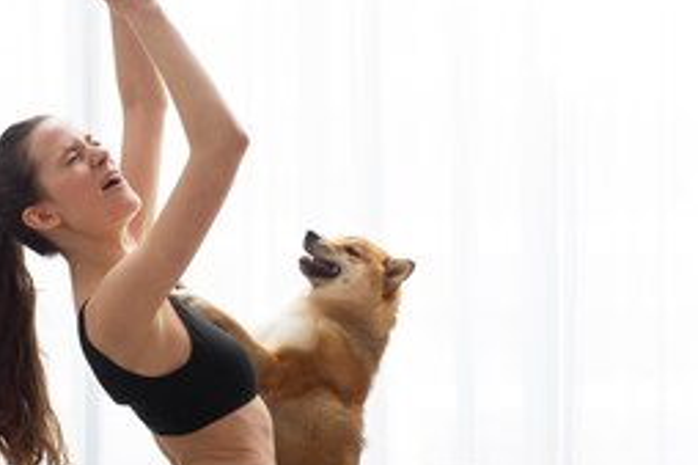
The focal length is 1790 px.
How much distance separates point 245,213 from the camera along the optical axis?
13.0 feet

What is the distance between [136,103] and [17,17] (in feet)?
4.80

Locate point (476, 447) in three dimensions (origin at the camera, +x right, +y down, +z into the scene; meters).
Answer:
(0.28, 0.48, 3.99)

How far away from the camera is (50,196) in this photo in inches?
91.4

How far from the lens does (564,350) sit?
405cm

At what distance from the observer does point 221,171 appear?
212 centimetres

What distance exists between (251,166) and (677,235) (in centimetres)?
96

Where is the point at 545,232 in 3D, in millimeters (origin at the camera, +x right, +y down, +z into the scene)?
(437, 1, 4054)

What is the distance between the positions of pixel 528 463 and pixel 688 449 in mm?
350

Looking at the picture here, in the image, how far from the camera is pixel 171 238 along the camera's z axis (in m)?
2.12

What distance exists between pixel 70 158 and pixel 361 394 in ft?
1.71

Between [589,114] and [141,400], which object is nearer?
[141,400]

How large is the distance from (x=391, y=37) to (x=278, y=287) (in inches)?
24.8

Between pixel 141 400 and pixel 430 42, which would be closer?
pixel 141 400

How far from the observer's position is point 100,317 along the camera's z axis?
2188mm

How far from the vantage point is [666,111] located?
4091 millimetres

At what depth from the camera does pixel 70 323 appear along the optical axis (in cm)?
392

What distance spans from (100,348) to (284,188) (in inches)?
71.4

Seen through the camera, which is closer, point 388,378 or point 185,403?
point 185,403

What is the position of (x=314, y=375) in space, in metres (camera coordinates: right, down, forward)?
(-0.05, 0.20, 2.45)

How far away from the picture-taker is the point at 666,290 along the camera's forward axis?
4048mm
